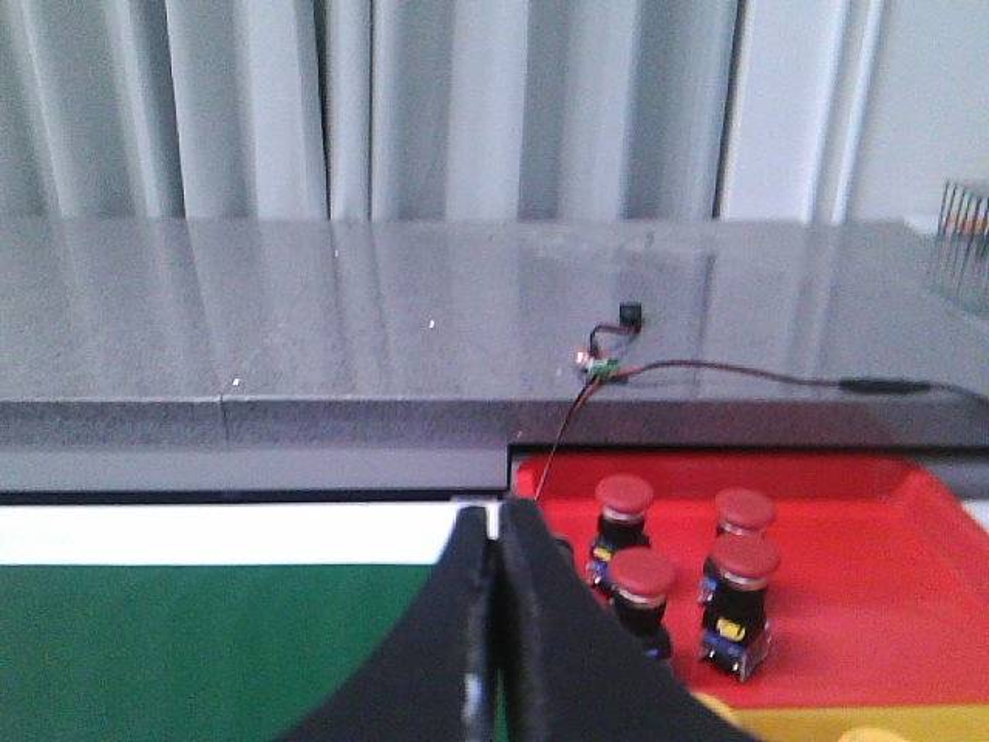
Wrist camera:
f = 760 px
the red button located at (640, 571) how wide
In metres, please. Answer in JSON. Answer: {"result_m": 0.035}
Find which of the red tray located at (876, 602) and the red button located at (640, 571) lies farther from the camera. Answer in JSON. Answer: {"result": "red tray"}
